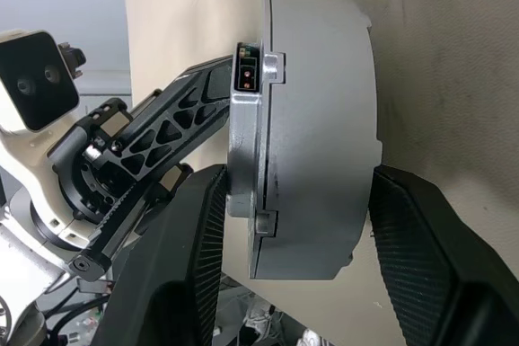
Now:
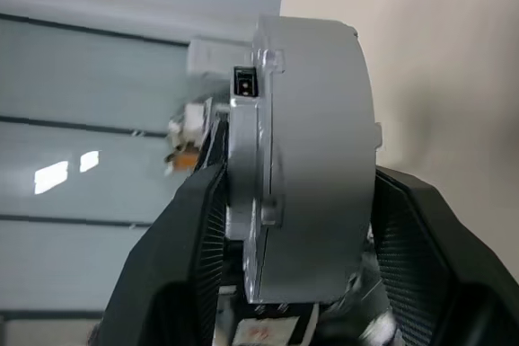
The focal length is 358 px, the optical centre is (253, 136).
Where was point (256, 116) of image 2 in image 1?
moved
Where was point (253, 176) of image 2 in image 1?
on the gripper
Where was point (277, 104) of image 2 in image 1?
moved
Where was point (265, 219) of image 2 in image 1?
on the gripper
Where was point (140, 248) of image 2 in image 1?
on the gripper
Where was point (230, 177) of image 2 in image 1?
on the gripper
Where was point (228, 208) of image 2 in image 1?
on the gripper
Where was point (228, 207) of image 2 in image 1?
on the gripper
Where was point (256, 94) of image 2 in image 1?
on the gripper
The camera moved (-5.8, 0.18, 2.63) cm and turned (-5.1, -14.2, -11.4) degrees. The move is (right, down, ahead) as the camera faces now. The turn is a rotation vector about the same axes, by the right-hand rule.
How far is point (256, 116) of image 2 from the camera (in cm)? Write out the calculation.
Match in image 1: it moved, so can't triangulate
Depth by eye ≈ 9.0 cm
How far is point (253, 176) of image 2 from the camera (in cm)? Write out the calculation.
Match in image 1: it moves with the camera, so can't triangulate
Depth by eye ≈ 9.0 cm
